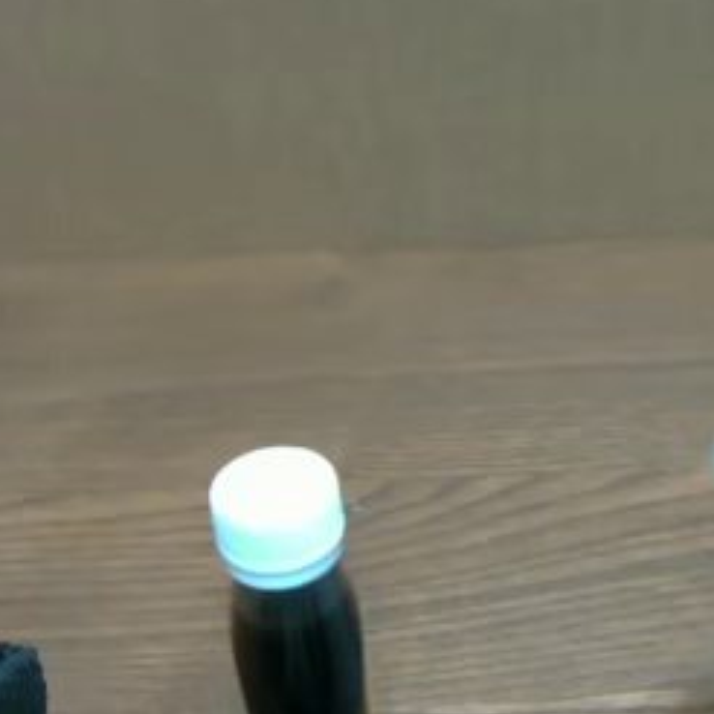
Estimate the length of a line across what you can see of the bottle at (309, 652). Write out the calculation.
Real size ≈ 2.9 cm
Endpoints: (236, 665), (362, 644)
Size in pixels = sqrt((362 - 236)^2 + (665 - 644)^2) = 128 px
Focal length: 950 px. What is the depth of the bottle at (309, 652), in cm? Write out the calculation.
Depth = focal length * real size / size in pixels = 950 * 2.9 / 128 = 21.5 cm
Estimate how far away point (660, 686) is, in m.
0.30
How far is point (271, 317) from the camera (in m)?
0.54
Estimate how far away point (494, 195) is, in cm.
59.8
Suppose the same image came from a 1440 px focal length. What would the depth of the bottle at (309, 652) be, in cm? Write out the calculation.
Depth = focal length * real size / size in pixels = 1440 * 2.9 / 128 = 32.6 cm
